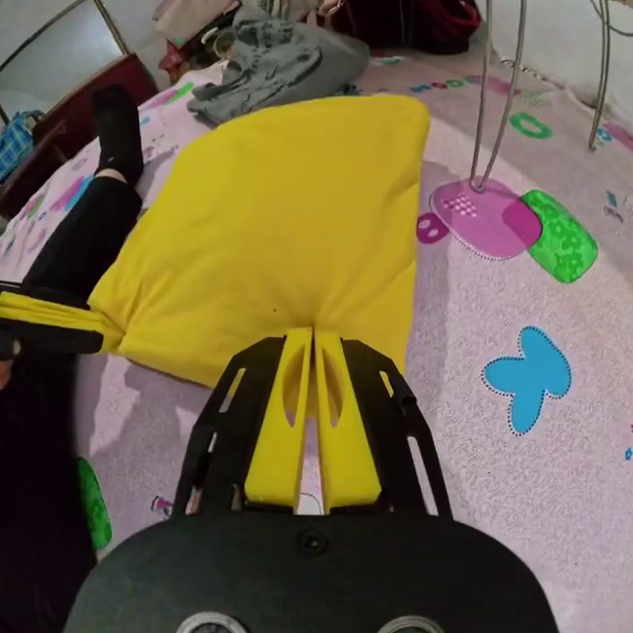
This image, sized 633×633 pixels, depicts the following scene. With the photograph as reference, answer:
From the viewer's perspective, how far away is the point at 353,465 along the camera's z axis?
64 millimetres

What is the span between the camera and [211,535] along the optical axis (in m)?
0.041

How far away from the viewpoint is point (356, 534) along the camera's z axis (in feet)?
0.143

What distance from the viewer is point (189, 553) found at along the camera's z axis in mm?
37

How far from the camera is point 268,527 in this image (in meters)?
0.044

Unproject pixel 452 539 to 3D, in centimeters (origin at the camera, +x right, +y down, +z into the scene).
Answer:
(2.8, 4.5, 4.1)

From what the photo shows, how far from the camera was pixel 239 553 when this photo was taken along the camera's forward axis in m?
0.039

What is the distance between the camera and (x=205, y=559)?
0.121 ft

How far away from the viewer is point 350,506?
0.056m

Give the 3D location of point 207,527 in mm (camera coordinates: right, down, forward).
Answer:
(-22, 42, 43)

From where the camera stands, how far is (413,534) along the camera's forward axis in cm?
4.3
